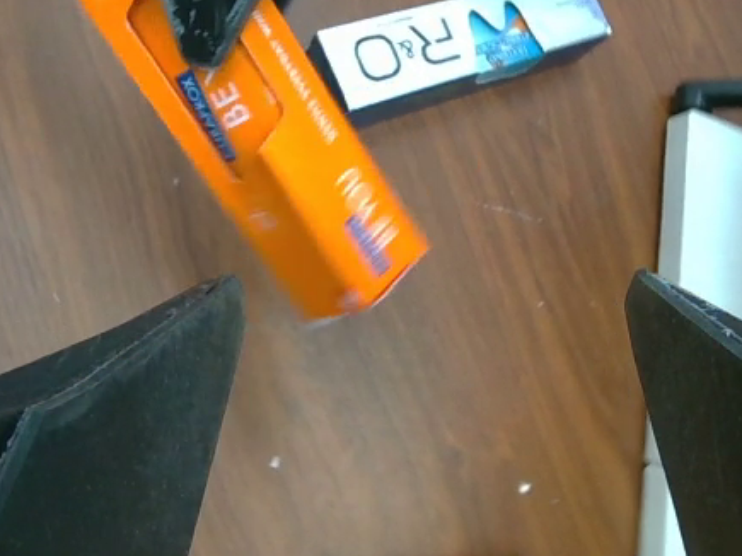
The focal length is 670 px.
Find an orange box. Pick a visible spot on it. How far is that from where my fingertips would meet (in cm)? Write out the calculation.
Where the fingertips would meet: at (433, 287), depth ~ 14.9 cm
Orange box: at (253, 120), depth ~ 20.9 cm
Ahead = object depth - fingertip depth = 20.9 - 14.9 = 6.0 cm
Right of the fingertips ~ -5.7 cm
Down from the fingertips ~ -4.5 cm
Distance = sqrt(ahead**2 + right**2 + down**2) = sqrt(6.0**2 + (-5.7)**2 + (-4.5)**2) = 9.4 cm
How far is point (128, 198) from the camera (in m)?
0.336
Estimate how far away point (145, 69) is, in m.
0.207
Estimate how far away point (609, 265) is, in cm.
43.3
